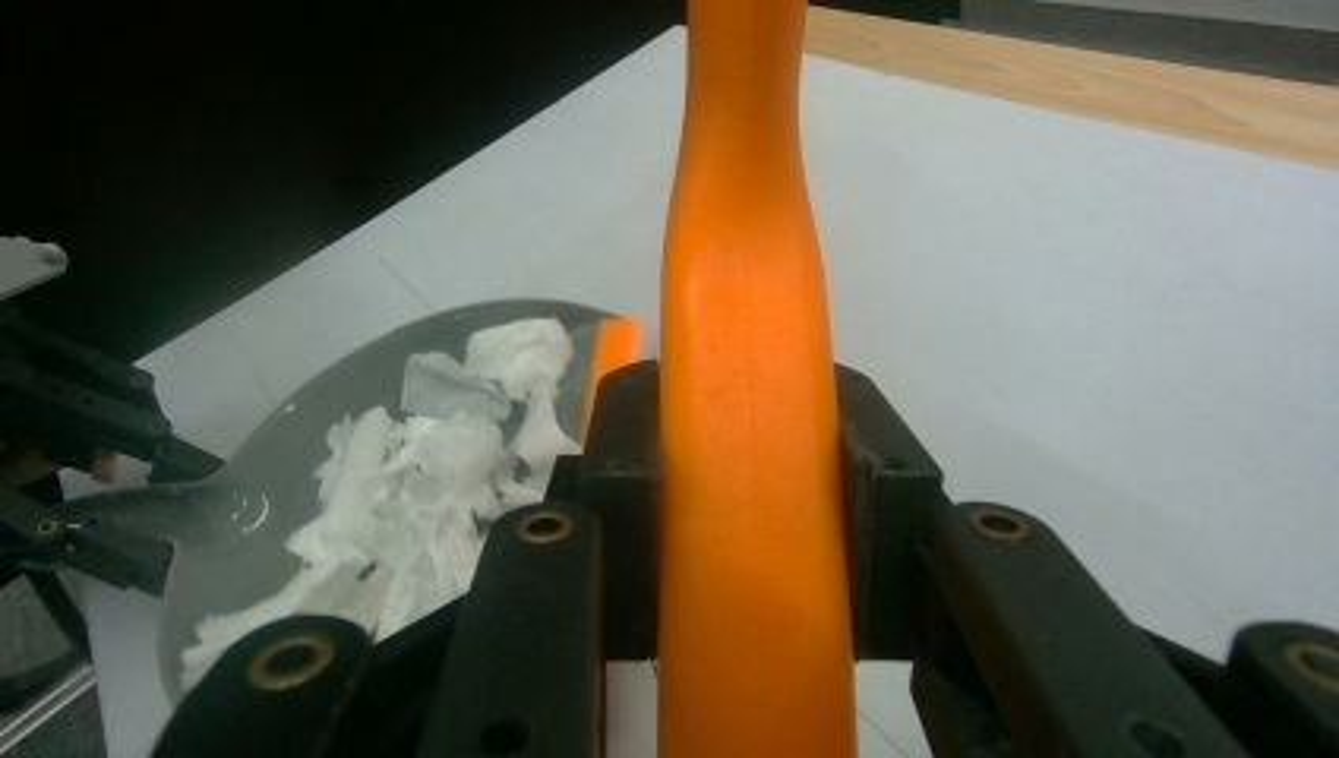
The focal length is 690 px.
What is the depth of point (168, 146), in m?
0.392
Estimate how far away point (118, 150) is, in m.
0.380
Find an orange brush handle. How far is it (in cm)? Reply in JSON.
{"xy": [756, 592], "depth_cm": 7.9}
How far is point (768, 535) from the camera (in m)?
0.081
